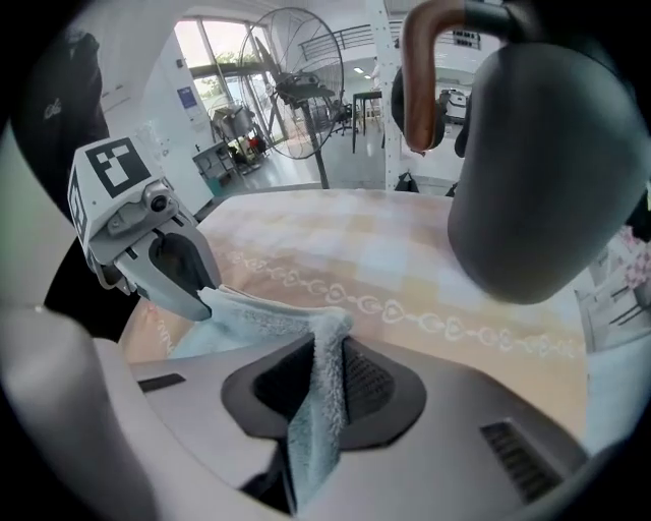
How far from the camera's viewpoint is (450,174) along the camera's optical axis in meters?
0.410

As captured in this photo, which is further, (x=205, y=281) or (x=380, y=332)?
(x=205, y=281)

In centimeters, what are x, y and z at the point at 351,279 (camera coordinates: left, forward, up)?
(-2.0, 14.0, -1.9)

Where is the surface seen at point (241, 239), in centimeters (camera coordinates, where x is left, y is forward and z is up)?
(14.2, 22.7, 3.2)

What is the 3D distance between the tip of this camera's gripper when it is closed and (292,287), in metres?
0.059

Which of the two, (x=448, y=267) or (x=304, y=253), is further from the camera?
(x=304, y=253)

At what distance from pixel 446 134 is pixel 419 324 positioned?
22.74 inches

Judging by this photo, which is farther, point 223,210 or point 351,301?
point 223,210

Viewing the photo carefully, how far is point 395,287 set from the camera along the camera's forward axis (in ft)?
0.411

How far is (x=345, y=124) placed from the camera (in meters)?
2.491

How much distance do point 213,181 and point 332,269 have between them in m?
3.599

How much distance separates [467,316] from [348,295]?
4.02 inches

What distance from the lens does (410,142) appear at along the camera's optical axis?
0.304 feet

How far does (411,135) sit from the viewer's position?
0.287ft

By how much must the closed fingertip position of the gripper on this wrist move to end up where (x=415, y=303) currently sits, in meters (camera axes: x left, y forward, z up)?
(-0.077, 0.006, 0.017)

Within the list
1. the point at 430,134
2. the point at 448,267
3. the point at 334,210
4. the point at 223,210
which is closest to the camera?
the point at 430,134

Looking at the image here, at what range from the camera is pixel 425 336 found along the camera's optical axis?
0.096 meters

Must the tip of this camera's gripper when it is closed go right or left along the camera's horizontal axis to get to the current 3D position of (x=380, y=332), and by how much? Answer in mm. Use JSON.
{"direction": "right", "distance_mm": 46}

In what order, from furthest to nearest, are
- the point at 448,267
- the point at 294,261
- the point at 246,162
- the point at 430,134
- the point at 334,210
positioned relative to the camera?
the point at 246,162, the point at 334,210, the point at 294,261, the point at 448,267, the point at 430,134

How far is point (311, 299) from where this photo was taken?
0.138 metres

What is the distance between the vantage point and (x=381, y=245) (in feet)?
0.509

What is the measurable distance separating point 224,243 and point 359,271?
23.2 centimetres

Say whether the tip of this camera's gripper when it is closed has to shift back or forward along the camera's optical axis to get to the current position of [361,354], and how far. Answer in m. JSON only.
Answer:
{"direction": "back", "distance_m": 0.027}

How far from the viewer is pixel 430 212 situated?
16.8 cm

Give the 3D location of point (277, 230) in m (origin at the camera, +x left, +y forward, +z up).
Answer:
(0.077, 0.217, 0.042)

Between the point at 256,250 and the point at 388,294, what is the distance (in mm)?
174

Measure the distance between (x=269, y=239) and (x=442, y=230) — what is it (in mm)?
222
